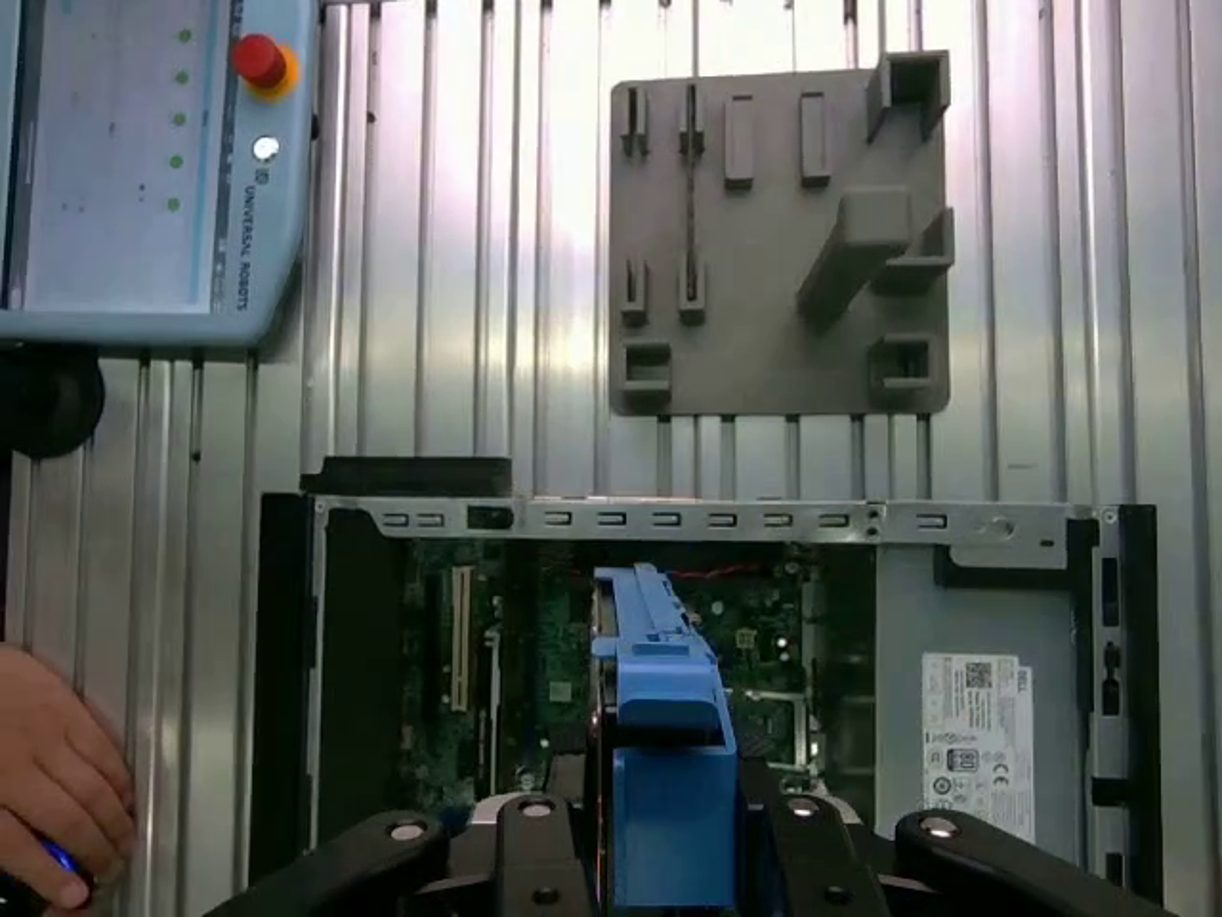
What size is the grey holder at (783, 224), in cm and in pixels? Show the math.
True size ≈ 20.3 cm
Edge pixels: (611, 233), (953, 233)
Size in the image = 953 - 611 = 342 px
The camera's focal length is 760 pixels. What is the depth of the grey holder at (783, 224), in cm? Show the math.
Distance from the camera = focal length × true size / size in the image = 760 × 20.3 / 342 = 45.1 cm
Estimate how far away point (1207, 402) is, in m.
0.449
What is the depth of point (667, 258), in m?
0.479
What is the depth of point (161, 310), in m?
0.490
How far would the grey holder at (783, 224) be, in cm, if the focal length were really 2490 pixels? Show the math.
Distance from the camera = focal length × true size / size in the image = 2490 × 20.3 / 342 = 147.8 cm
